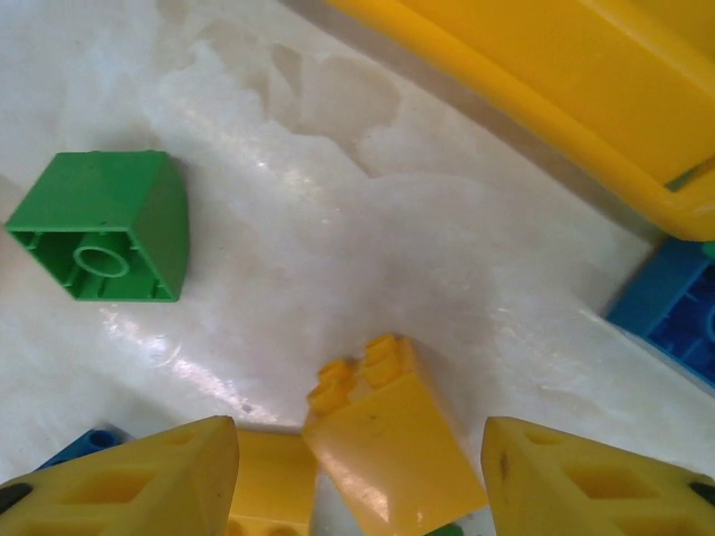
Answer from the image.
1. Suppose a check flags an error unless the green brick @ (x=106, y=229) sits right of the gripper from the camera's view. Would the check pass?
No.
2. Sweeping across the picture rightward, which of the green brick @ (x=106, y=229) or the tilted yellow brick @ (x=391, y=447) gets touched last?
The tilted yellow brick.
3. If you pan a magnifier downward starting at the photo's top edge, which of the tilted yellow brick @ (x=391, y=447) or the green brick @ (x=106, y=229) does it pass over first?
The green brick.
